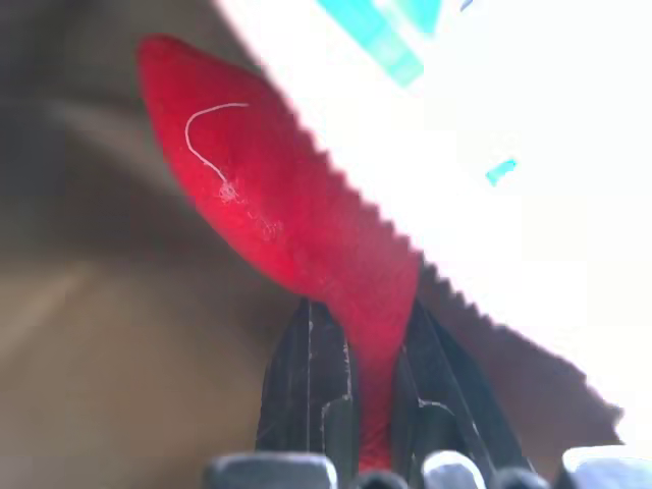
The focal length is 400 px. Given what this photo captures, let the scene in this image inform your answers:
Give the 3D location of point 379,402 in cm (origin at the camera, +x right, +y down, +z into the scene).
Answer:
(1.1, 2.9, 7.3)

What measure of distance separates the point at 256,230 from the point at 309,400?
0.035 metres

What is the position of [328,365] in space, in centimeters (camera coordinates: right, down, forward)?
(0.1, 2.0, 6.8)

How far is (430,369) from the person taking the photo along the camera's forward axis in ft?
0.225

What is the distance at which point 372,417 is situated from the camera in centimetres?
7.3

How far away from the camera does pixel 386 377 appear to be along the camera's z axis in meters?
0.072

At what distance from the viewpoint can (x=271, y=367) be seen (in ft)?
0.228

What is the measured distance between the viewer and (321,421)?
6.1 centimetres

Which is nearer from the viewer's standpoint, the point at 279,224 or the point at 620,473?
the point at 620,473

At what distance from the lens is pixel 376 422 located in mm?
73

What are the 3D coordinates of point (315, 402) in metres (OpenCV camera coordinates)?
(-0.001, 0.025, 0.063)

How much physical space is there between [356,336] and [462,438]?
0.077ft

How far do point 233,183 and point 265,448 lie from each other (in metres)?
0.050

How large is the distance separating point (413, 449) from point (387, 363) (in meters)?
0.014

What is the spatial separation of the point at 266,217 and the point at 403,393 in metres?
0.042

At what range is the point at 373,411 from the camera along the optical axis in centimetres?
7.3

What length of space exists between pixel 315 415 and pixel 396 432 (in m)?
0.019

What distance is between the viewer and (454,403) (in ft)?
0.210

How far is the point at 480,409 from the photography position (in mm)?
63
